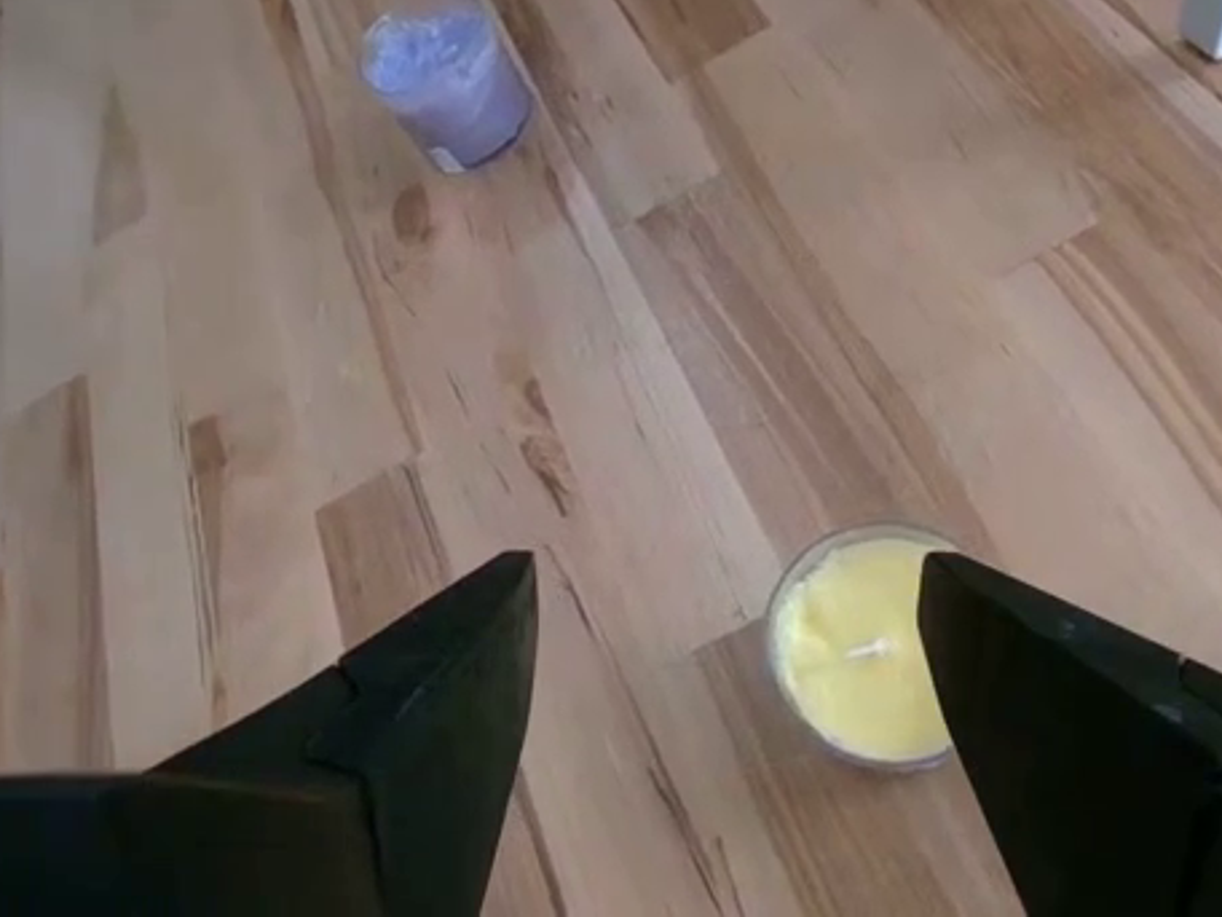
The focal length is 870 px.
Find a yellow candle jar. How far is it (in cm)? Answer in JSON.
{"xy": [850, 671], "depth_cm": 18.8}
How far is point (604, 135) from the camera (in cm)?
32.3
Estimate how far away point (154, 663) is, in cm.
28.9
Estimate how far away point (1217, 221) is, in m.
0.238
